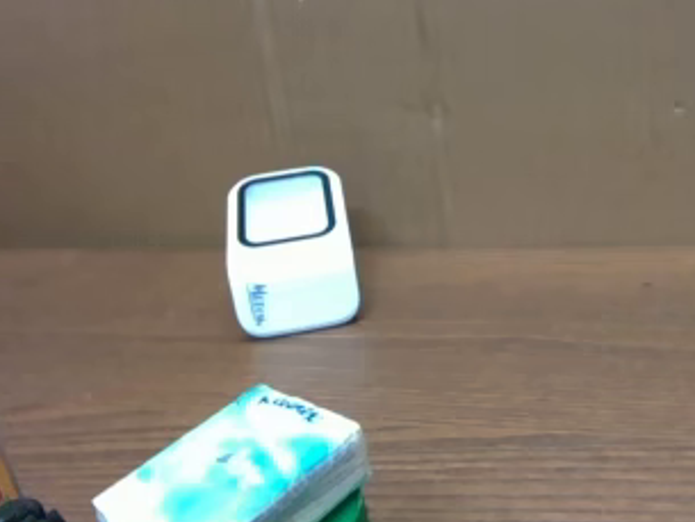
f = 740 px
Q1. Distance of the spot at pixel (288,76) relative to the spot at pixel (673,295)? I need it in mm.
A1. The 3D distance between the spot at pixel (673,295) and the spot at pixel (288,76) comes to 363 mm.

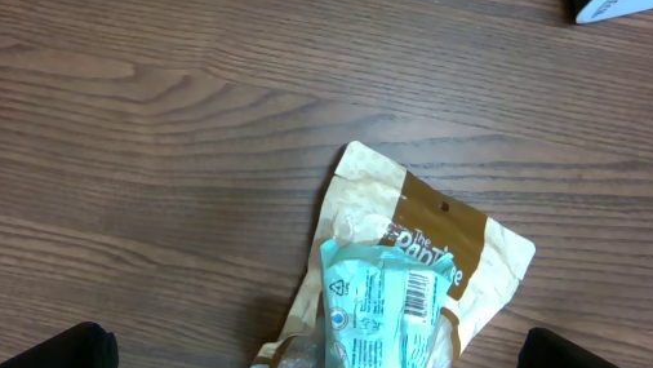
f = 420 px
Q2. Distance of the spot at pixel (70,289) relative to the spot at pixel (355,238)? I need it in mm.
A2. The 3D distance between the spot at pixel (355,238) and the spot at pixel (70,289) comes to 207 mm.

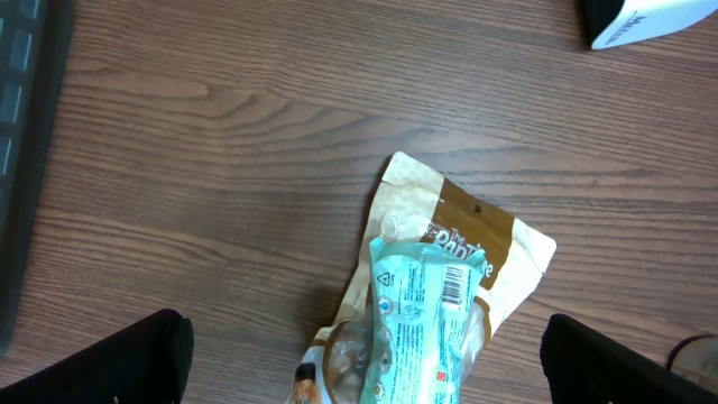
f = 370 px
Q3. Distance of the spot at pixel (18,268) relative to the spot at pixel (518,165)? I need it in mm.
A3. The 3D distance between the spot at pixel (518,165) and the spot at pixel (18,268) comes to 417 mm.

